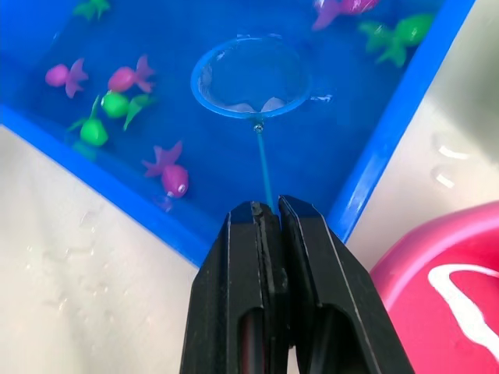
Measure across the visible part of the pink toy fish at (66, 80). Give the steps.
True span ≈ 3.2 cm
Opposite edges: (49, 85), (87, 75)
Apparent span = sqrt((87 - 49)^2 + (85 - 75)^2) = 39 px
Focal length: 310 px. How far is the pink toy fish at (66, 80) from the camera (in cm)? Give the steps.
Distance = focal length * true span / apparent span = 310 * 3.2 / 39 = 25.4 cm
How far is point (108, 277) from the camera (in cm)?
22.7
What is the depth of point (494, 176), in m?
0.179
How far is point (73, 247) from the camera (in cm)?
24.2
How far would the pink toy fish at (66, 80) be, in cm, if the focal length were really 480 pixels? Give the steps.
Distance = focal length * true span / apparent span = 480 * 3.2 / 39 = 39.4 cm
